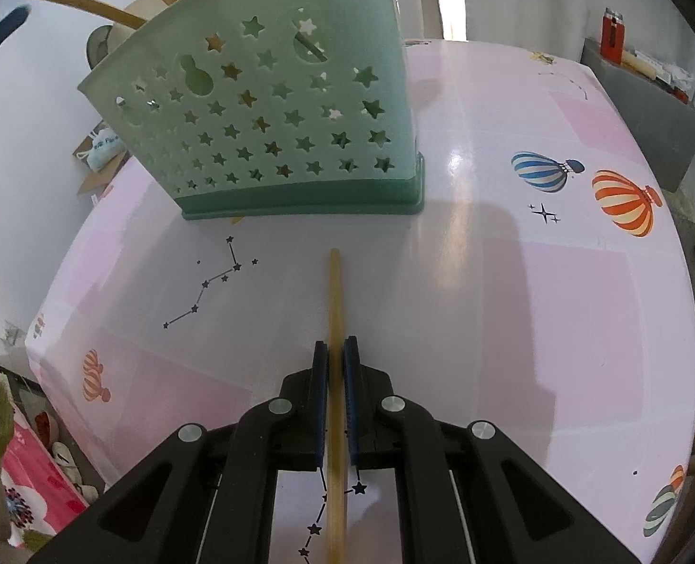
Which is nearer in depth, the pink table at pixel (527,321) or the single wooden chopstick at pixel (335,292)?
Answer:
the pink table
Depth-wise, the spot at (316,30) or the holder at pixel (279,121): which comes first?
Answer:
the spot at (316,30)
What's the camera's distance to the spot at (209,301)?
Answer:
15.8 cm
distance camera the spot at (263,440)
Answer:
6.4 cm
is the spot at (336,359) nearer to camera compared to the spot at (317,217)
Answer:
yes
